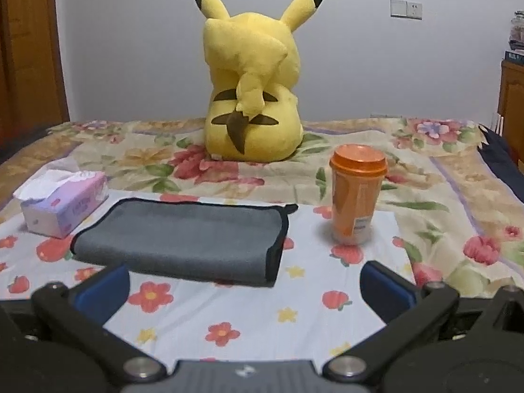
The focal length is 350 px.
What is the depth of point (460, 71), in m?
1.545
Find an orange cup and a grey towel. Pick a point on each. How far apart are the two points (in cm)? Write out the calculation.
Orange cup: pixel (359, 168), depth ~ 44.4 cm
Grey towel: pixel (233, 244), depth ~ 48.4 cm
Difference across the image ~ 19.7 cm
Depth difference = 48.4 - 44.4 = 4.0 cm
Distance = sqrt(difference across the image**2 + depth difference**2) = sqrt(19.7**2 + 4.0**2) = 20.1 cm
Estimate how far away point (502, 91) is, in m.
1.491
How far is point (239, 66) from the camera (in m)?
0.740
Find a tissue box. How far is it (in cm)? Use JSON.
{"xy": [54, 216], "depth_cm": 49.9}
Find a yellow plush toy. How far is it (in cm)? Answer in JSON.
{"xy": [251, 50], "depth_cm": 72.1}
